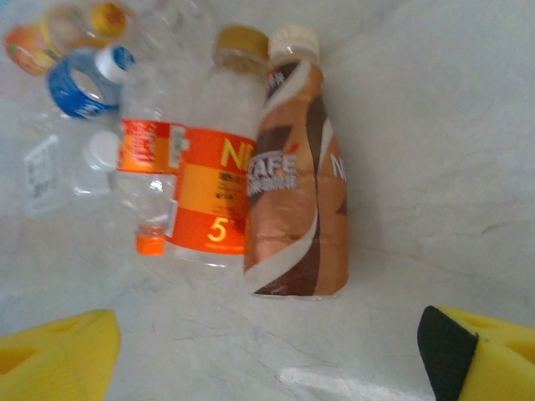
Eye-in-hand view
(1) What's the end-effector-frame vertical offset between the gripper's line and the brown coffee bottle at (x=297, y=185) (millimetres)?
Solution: 6mm up
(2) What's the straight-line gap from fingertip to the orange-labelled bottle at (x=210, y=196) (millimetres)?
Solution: 120mm
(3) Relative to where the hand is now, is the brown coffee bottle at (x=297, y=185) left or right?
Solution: right
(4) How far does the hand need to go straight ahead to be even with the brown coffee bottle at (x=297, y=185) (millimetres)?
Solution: 86mm
